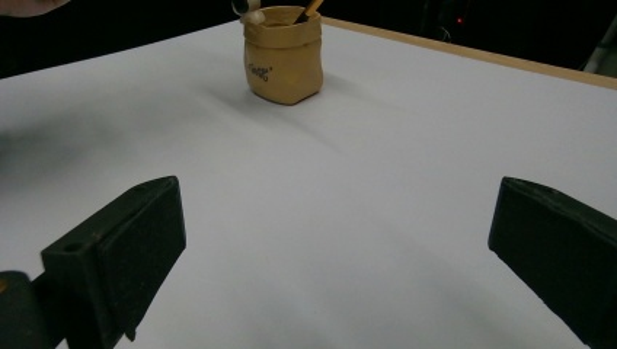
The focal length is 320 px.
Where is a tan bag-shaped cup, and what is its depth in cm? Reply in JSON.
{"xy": [281, 42], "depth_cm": 28.2}
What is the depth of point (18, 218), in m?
0.216
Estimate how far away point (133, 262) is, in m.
0.068
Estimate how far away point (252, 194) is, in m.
0.224
